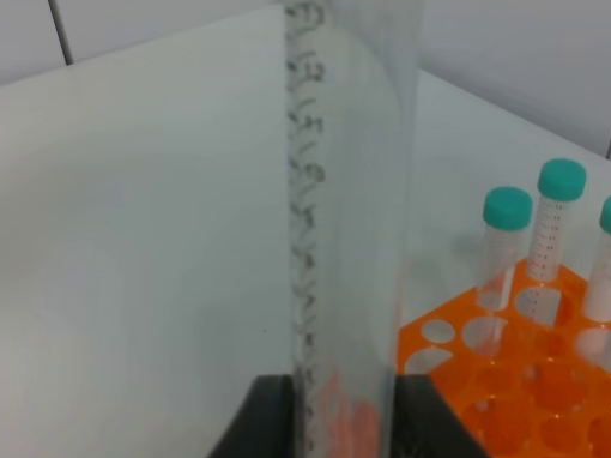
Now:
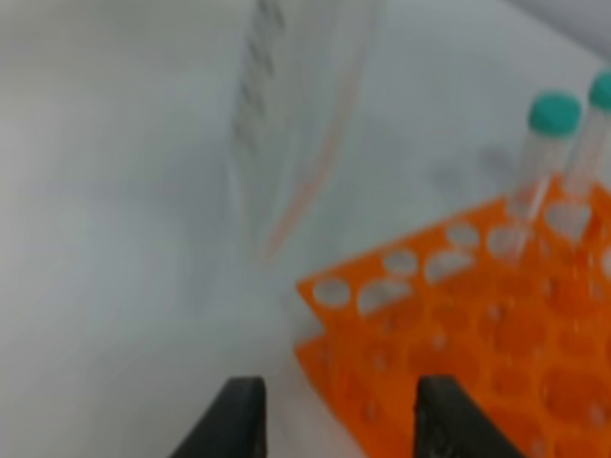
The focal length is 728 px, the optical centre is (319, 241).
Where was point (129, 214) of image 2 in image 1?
[112, 339]
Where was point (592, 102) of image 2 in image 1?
[542, 193]
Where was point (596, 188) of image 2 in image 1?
[561, 272]
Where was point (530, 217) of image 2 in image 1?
[500, 307]
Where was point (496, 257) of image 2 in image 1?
[472, 349]
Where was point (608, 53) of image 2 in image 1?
[564, 132]
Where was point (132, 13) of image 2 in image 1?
[105, 140]
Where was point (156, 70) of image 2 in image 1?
[131, 192]
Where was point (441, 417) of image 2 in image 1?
on the gripper
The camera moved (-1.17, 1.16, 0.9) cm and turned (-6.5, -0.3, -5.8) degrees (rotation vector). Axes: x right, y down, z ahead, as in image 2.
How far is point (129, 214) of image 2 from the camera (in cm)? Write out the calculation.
Match in image 1: (112, 339)
Lens distortion: small
Without the rotation = (112, 339) rotated by (6.5, 0.3, 5.8) degrees = (113, 235)
Shift in y = 235 − 214 = 21 px
Pixels from centre = 235 − 241 = -6 px
Depth = (focal length × move down − pixels from centre × move ahead) / shift = (728 × 1.16 − (-6) × 0.9) / 21 = (844.48 − (-5.4)) / 21 = 849.88 / 21 = 40.5 cm
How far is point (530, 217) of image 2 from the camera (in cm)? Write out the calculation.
Match in image 1: (500, 307)
Lens distortion: small
Without the rotation = (500, 307) rotated by (6.5, 0.3, 5.8) degrees = (500, 242)
Shift in x = 500 − 530 = -30 px
Pixels from centre = 500 − 319 = 181 px
Depth = (focal length × move right − pixels from centre × move ahead) / shift = (728 × (-1.17) − 181 × 0.9) / (-30) = (-851.76 − 162.9) / (-30) = -1014.66 / (-30) = 33.8 cm
